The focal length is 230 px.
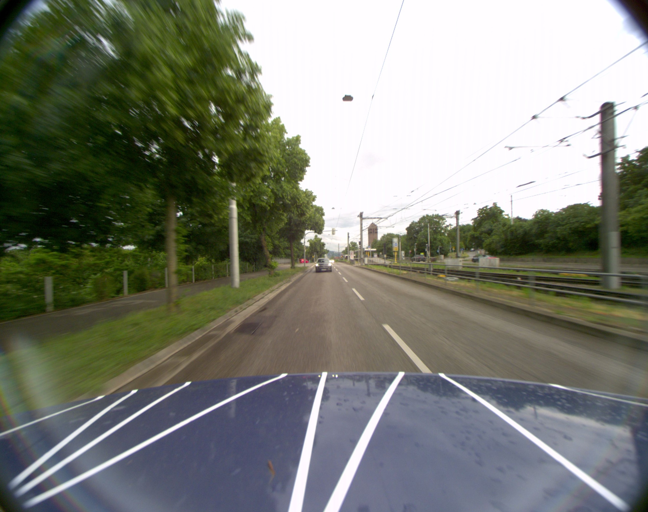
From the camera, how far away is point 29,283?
51.2 ft

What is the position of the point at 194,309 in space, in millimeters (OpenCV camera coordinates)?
(-4068, 1586, 7062)

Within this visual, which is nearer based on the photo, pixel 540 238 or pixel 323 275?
pixel 323 275

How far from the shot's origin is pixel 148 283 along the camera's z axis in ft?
37.3

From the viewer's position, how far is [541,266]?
24.8m

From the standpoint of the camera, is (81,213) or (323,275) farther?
(323,275)

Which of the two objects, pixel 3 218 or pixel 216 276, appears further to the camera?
pixel 216 276

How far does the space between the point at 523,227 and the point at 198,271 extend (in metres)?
42.1

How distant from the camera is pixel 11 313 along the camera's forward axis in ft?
20.2

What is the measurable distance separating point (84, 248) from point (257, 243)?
19.6 m

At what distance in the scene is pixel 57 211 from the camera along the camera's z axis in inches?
258

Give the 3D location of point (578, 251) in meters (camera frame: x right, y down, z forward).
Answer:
(30.75, -0.81, 27.60)

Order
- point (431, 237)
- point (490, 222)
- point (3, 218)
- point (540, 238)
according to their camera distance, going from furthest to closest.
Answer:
point (431, 237) > point (490, 222) > point (540, 238) > point (3, 218)

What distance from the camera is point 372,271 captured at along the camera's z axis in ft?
75.6

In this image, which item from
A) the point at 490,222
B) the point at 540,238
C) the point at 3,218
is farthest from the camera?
the point at 490,222

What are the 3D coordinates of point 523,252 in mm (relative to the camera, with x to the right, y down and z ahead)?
(30329, -875, 34800)

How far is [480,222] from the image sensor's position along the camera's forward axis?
169 feet

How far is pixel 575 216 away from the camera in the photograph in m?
27.1

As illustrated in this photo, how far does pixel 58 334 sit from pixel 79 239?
431 cm

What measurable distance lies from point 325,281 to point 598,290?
12826mm

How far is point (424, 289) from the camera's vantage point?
34.8ft

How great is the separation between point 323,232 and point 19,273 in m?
22.6

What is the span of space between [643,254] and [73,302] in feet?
141
